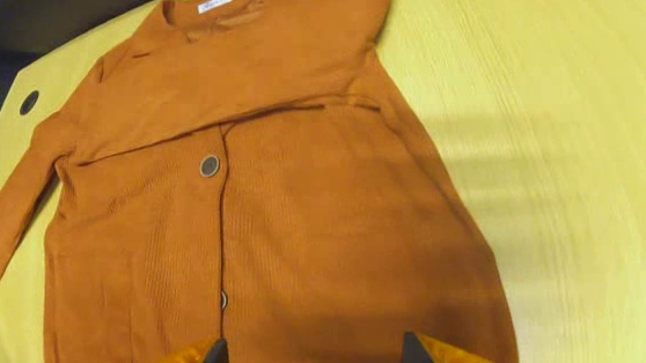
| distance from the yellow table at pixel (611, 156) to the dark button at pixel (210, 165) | 13.6 inches |
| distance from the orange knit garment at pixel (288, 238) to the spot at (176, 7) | 16.5 inches |
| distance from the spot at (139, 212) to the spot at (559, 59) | 17.2 inches |
